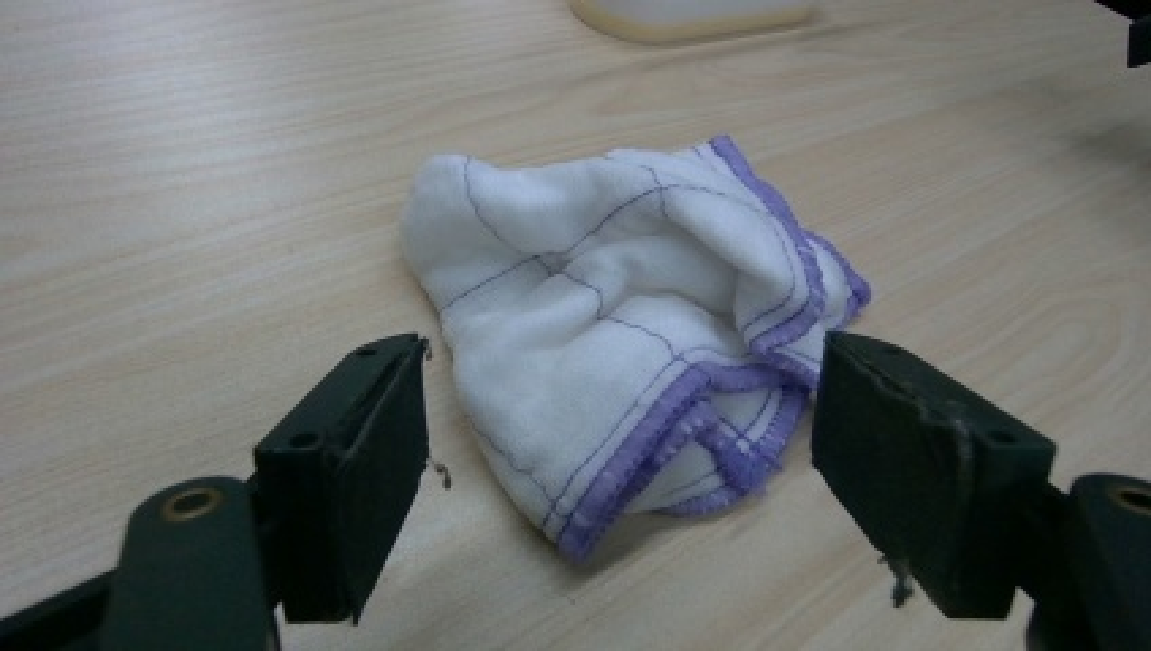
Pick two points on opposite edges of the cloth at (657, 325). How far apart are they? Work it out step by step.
Actual size ≈ 9.1 cm
Edges: (592, 157), (727, 504)
Size in the image = √((727 − 592)² + (504 − 157)²) = 372 px
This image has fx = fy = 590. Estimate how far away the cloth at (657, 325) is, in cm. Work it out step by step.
Distance = focal length × actual size / size in the image = 590 × 9.1 / 372 = 14.4 cm
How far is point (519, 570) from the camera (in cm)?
12.8
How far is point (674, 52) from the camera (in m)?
0.301
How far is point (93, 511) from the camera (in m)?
0.119
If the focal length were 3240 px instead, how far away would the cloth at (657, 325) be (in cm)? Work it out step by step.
Distance = focal length × actual size / size in the image = 3240 × 9.1 / 372 = 79.3 cm
